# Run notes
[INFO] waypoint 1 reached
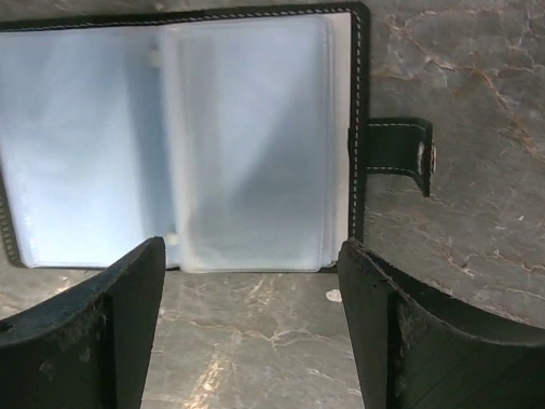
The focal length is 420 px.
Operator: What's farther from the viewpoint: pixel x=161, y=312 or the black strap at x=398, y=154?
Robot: pixel x=161, y=312
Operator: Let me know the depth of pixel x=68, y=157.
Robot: approx. 167 millimeters
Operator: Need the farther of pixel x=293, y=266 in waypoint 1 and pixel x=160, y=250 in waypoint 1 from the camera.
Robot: pixel x=293, y=266 in waypoint 1
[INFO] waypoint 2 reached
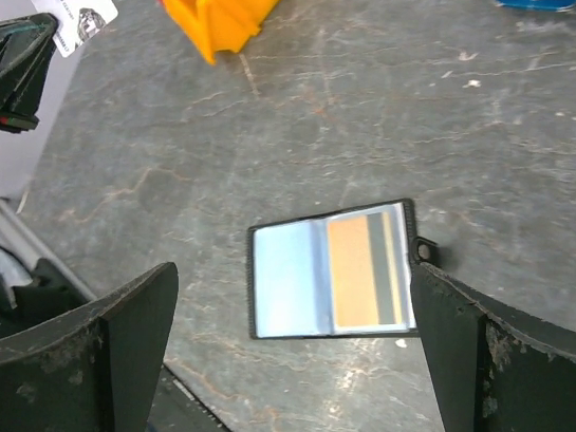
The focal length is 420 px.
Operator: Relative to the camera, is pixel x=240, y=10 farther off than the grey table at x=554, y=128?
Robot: yes
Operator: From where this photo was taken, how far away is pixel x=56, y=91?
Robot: approx. 670 millimeters
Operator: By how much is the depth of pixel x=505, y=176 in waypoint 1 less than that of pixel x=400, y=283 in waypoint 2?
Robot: 140 millimeters
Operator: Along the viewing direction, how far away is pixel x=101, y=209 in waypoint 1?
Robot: approx. 173 millimeters
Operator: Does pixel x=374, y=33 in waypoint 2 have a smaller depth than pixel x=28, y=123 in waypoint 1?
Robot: no
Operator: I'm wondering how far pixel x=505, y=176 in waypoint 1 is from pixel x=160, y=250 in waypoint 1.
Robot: approx. 132 millimeters
